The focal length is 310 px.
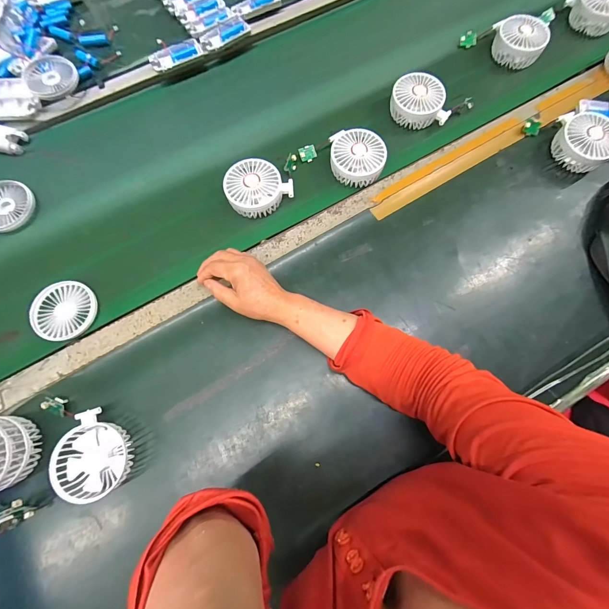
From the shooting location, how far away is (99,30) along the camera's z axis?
2.051 feet

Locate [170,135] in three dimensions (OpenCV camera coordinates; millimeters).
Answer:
(-249, -313, 600)

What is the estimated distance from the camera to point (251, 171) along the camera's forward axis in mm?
480

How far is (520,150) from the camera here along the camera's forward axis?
501 mm

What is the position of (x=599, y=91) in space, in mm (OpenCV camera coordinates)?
(507, -364, 520)

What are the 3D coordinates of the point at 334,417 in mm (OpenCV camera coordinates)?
(42, 156, 415)

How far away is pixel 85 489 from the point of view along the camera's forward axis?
38.7 centimetres

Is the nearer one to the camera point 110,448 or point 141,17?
point 110,448

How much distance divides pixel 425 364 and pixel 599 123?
0.456 m

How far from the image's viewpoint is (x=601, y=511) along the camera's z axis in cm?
16.6

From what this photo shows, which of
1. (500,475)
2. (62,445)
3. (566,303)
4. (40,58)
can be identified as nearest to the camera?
(500,475)

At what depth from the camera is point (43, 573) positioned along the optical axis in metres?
0.381

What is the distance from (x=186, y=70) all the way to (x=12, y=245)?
0.420 metres

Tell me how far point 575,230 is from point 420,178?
250 millimetres

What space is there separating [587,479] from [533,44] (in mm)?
682

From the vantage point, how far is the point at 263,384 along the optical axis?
0.431m

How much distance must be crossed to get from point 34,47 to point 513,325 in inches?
37.08

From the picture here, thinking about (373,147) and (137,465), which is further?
(373,147)

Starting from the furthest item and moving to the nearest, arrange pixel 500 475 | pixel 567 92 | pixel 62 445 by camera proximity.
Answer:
pixel 567 92
pixel 62 445
pixel 500 475

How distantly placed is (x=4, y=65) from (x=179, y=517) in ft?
2.684

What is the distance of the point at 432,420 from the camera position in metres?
0.330

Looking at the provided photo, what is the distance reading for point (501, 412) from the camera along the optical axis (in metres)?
0.265

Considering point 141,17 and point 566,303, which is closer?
point 566,303
